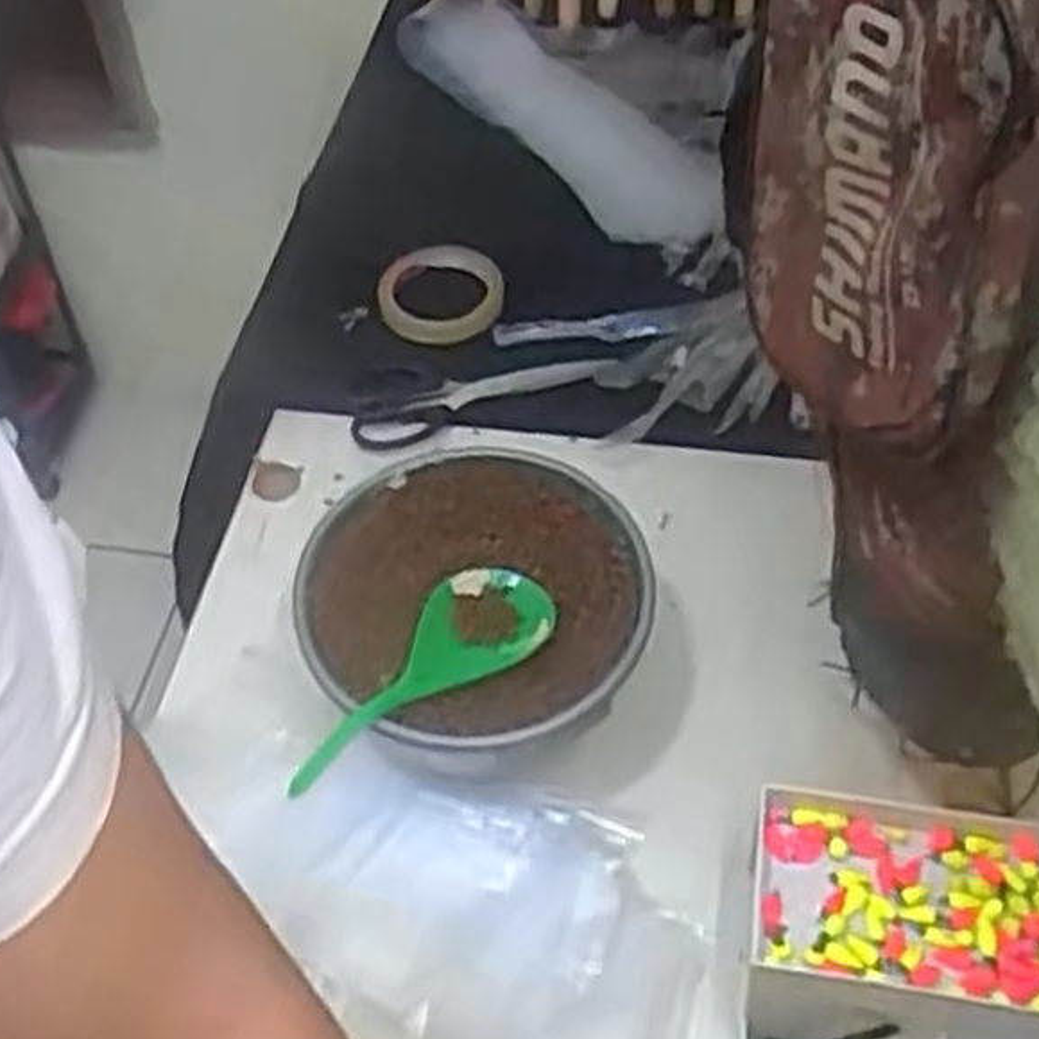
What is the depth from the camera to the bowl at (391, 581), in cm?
78.0
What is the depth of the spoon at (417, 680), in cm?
72.5
